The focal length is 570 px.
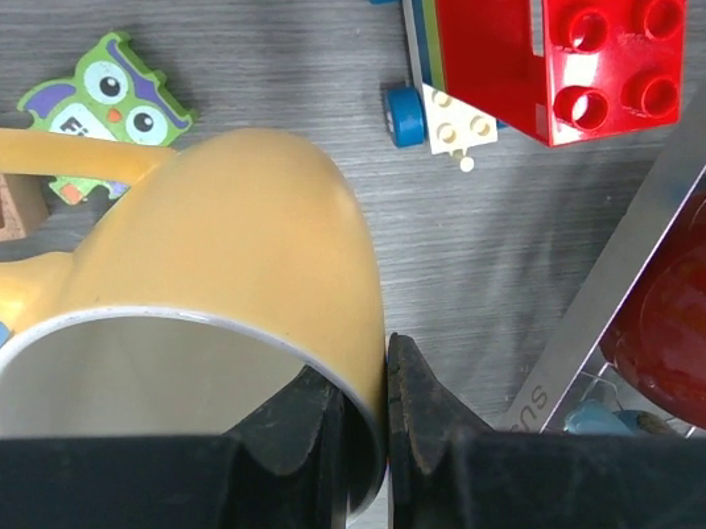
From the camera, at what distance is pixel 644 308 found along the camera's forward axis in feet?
0.818

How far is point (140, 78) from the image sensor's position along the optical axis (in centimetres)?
24.4

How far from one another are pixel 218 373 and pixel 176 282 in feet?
0.250

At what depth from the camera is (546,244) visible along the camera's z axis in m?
0.318

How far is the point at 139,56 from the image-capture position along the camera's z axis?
0.841ft

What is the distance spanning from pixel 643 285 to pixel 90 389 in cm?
22.4

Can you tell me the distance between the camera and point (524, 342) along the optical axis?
34.2cm

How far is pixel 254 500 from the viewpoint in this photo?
44 millimetres

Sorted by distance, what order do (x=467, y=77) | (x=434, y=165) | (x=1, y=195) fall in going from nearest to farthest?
(x=467, y=77), (x=1, y=195), (x=434, y=165)

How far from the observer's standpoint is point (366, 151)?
0.285 m

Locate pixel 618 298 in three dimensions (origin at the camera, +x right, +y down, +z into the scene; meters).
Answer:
(0.118, 0.015, 0.247)

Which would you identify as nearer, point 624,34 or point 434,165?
point 624,34

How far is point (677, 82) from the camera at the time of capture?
123mm

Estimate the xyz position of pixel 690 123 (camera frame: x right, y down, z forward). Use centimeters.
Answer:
(14.7, -6.1, 24.1)

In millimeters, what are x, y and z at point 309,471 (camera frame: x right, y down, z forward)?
(-5, 25, 69)

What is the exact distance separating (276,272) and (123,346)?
0.068 meters

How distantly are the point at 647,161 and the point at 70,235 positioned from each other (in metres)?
0.303

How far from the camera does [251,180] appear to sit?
127 mm

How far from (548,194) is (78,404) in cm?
25.0

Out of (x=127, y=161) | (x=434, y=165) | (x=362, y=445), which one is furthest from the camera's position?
(x=434, y=165)

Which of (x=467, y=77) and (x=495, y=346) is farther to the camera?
(x=495, y=346)

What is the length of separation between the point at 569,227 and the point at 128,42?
239 millimetres
